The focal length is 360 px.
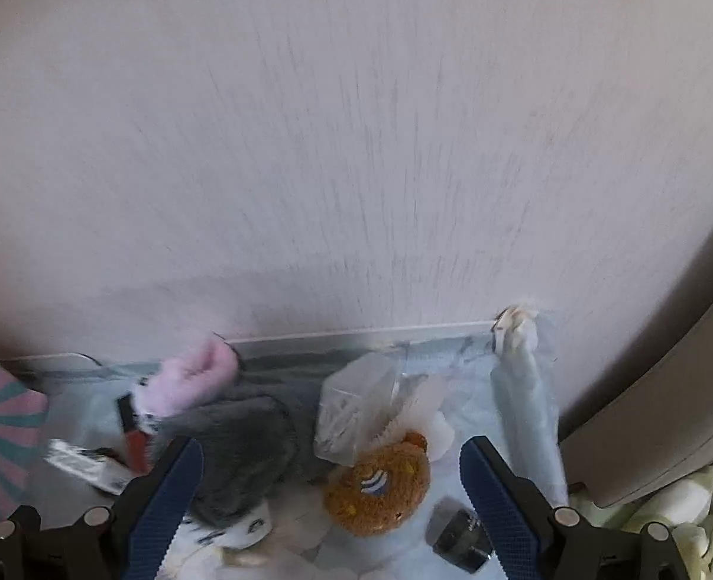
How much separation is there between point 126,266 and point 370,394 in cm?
19.5

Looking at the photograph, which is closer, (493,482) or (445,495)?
(493,482)

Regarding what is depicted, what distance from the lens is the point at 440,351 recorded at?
245mm

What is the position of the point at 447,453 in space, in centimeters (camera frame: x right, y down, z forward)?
(5.9, 10.1, 20.5)

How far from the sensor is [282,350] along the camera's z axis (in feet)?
0.867

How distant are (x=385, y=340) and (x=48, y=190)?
26.3 centimetres

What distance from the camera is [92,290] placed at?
23.5 centimetres

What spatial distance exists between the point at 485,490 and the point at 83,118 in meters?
0.257

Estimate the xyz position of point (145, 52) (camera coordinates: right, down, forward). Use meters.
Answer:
(-0.103, -0.127, 0.132)

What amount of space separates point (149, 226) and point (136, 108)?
3.18 inches

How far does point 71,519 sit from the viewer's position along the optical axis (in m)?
0.179

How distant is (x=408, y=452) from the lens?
18.0 cm

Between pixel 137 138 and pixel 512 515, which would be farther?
pixel 137 138

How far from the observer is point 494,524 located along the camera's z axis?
3.07 inches

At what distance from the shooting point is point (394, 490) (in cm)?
16.6

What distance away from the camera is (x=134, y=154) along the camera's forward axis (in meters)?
0.171

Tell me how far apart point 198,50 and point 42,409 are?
0.345m

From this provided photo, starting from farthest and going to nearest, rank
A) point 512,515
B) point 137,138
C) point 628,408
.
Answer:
point 628,408
point 137,138
point 512,515

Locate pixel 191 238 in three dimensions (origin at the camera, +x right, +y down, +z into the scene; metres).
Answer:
(-0.105, -0.036, 0.213)

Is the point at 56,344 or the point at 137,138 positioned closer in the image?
the point at 137,138

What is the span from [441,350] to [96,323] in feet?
0.949

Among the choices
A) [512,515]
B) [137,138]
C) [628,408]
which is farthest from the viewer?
[628,408]

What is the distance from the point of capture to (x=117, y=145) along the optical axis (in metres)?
0.165
